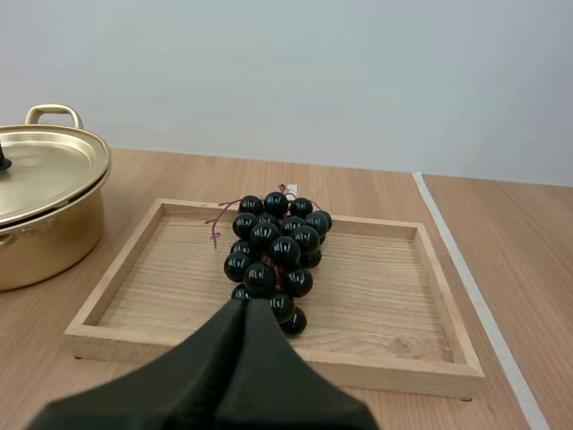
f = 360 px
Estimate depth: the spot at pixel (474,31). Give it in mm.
375 mm

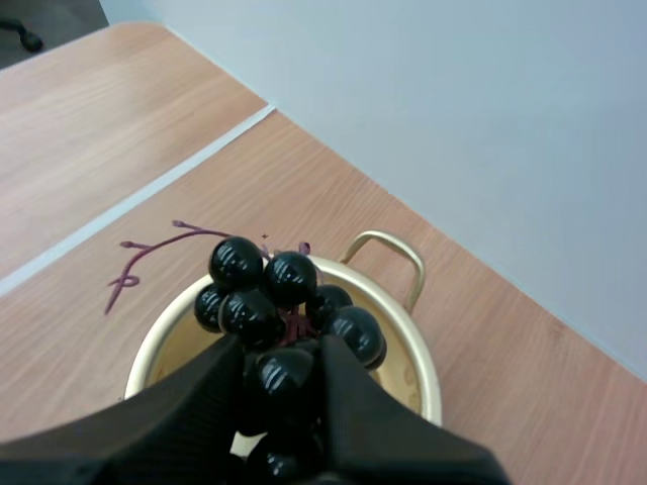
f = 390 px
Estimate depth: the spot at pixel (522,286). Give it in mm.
327 mm

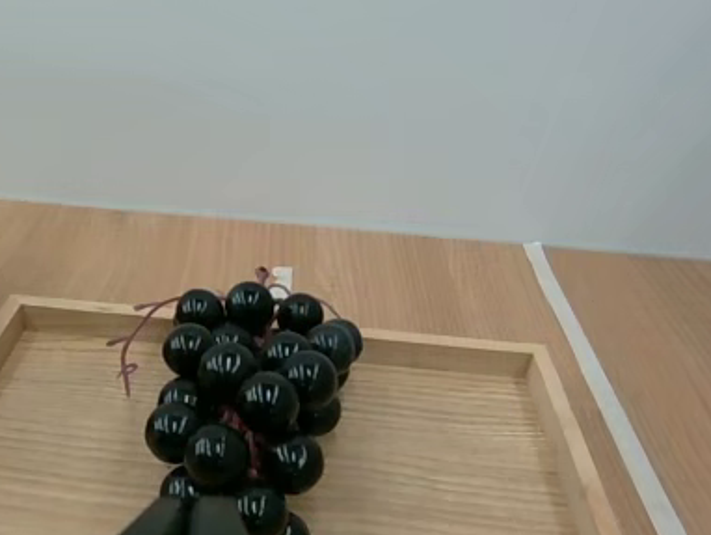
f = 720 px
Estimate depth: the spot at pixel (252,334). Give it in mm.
297 mm

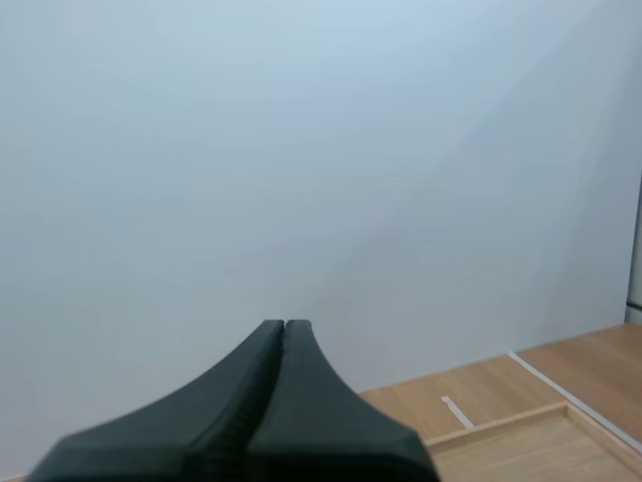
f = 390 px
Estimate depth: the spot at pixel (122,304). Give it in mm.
487 mm

